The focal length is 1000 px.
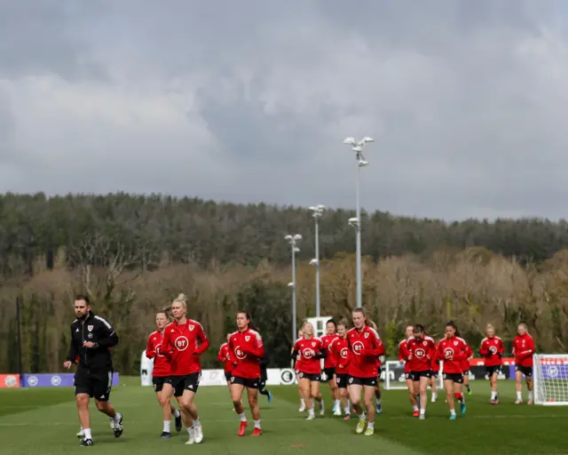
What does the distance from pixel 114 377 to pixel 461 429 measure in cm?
4838

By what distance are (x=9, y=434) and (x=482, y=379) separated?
139 ft

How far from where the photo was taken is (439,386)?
42156 mm

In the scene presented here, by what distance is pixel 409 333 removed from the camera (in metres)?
23.5

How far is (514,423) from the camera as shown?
2031cm

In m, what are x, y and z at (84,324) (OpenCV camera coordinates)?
(-3.07, 1.50, 15.45)

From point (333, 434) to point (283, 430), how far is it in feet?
4.78

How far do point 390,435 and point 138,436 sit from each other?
14.3 ft

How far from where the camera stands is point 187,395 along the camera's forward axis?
1570cm

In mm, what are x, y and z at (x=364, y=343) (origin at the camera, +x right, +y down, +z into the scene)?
(1344, 1938, 16766)

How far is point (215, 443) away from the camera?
620 inches

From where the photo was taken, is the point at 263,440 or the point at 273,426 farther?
the point at 273,426

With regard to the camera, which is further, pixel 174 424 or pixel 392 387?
pixel 392 387

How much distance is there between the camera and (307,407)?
73.2ft

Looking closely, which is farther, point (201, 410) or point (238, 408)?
point (201, 410)

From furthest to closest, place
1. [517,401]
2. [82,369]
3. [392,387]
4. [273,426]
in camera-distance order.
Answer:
[392,387] > [517,401] > [273,426] > [82,369]

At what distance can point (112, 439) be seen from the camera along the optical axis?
16.7 meters

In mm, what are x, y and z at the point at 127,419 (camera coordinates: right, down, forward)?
(-3681, 4494, 23547)

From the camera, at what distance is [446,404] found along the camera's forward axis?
27.6m

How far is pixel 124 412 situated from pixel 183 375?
1165 cm

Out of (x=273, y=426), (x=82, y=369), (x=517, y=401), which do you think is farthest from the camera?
(x=517, y=401)

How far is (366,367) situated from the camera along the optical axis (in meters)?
16.8

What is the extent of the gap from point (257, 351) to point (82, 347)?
3072 mm
